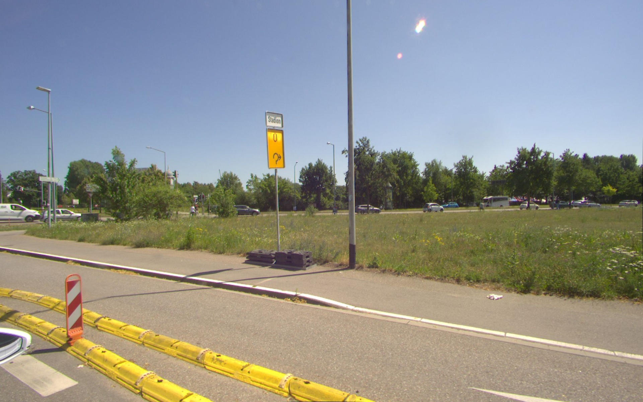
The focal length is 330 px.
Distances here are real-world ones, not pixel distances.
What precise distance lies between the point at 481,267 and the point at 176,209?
85.3 feet

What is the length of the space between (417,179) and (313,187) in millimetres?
23633

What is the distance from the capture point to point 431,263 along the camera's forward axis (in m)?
7.33

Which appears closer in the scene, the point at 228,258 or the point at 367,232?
the point at 228,258

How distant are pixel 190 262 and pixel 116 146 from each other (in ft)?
66.5

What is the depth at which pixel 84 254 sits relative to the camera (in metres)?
10.1

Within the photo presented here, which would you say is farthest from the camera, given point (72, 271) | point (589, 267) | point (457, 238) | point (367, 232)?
point (367, 232)

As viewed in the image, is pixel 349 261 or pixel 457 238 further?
pixel 457 238

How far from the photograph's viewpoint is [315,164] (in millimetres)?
70539

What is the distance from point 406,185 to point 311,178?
24.0m

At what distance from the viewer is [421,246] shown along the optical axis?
33.3ft

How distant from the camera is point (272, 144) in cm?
768

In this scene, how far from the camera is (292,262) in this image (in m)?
7.51

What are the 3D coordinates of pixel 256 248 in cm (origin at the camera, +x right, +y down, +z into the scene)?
(-187, 113, 943)

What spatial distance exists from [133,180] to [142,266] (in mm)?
20424

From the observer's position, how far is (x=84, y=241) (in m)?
14.0

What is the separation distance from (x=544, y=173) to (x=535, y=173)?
421 centimetres

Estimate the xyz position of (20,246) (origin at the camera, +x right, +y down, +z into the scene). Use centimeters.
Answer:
(-1142, 145, 1249)

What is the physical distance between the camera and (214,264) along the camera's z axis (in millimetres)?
8154

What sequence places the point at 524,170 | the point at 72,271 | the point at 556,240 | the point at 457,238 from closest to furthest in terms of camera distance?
the point at 72,271 → the point at 556,240 → the point at 457,238 → the point at 524,170

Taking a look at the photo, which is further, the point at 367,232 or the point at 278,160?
the point at 367,232

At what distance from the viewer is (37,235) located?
55.5 ft

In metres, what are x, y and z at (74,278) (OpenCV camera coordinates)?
(-5.46, 1.52, 7.25)
